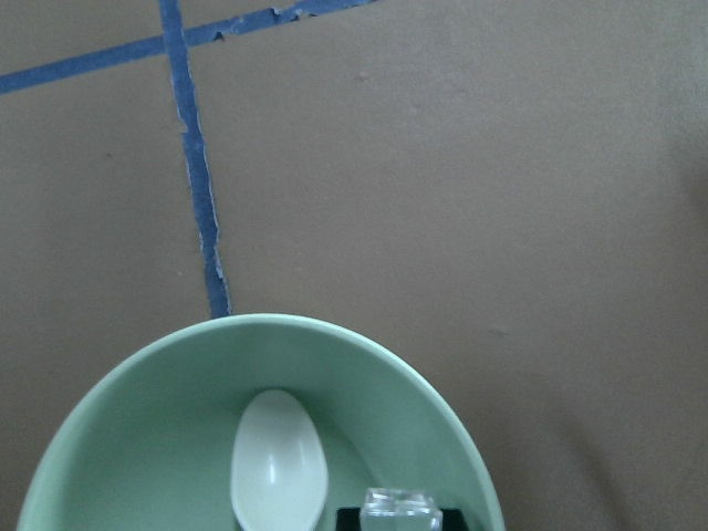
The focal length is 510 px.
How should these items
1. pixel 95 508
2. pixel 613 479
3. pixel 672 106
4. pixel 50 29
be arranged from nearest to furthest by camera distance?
1. pixel 95 508
2. pixel 613 479
3. pixel 672 106
4. pixel 50 29

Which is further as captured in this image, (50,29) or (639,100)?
(50,29)

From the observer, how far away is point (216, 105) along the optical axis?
23.1 centimetres

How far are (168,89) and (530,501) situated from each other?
230mm

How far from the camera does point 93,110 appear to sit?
23.4cm

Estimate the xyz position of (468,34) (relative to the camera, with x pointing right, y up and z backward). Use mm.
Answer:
(51, 104, -231)

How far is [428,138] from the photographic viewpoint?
0.22 metres

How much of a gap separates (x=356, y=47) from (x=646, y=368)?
0.18 meters

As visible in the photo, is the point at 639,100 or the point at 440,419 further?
the point at 639,100

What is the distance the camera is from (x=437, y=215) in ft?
0.70

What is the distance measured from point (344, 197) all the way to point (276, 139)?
4.1 cm

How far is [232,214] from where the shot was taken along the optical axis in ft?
0.72

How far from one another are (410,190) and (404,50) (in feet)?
0.22

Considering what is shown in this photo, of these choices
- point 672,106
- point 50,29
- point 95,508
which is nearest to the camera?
point 95,508

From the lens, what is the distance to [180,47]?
23.8cm

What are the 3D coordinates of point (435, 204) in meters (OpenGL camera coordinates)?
(0.034, 0.025, -0.215)

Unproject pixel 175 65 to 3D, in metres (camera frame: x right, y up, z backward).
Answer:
(-0.083, 0.092, -0.236)

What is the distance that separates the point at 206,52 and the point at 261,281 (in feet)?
0.37

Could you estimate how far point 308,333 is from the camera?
16.6cm

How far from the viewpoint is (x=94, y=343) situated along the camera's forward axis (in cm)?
21.1

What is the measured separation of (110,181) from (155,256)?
4.1 centimetres

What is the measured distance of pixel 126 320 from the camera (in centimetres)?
21.2

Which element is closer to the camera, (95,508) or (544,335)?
(95,508)
